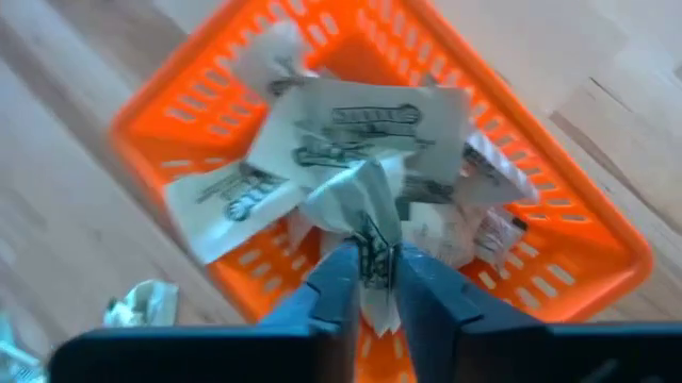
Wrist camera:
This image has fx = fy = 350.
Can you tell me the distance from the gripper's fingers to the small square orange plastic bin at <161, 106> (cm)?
9.8 cm.

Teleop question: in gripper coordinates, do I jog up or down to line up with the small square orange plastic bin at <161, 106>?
Up.

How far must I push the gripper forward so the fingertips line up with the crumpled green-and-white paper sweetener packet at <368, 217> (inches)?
0.7 in.

